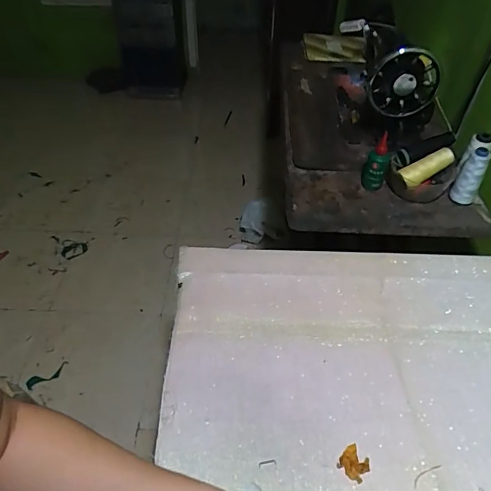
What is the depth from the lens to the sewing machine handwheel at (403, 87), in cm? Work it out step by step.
Edges: (368, 84), (439, 84)
Physical size across the view ≈ 13.9 cm
Size in the image = 439 − 368 = 71 px
Focal length ≈ 440 px
Distance from the camera = focal length × physical size ÷ size in the image = 440 × 13.9 ÷ 71 = 86.1 cm
